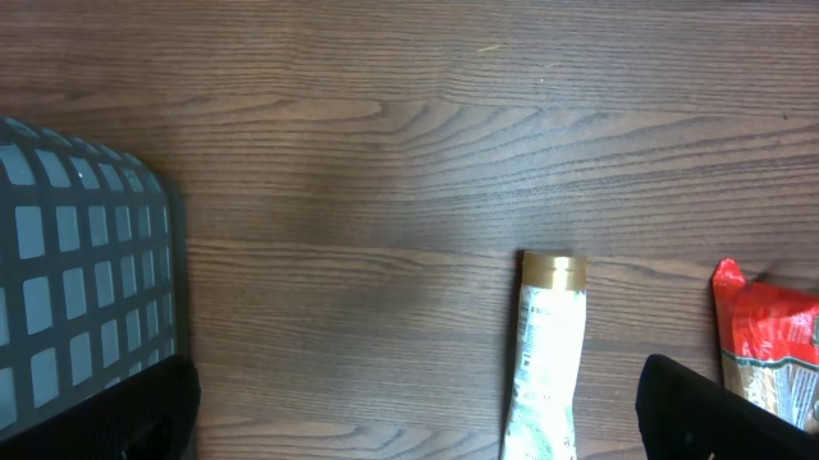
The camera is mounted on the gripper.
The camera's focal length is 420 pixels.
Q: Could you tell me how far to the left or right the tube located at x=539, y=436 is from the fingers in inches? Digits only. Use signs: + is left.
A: -4.0
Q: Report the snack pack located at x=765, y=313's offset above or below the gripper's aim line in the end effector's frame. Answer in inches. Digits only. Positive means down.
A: 5.1
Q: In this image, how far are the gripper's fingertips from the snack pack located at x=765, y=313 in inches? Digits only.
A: 14.4
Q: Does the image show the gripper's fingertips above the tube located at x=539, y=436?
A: yes
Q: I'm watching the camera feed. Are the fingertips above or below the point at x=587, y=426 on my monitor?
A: above
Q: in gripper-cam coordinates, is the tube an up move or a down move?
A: down
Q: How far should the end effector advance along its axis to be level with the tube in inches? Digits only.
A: 5.9
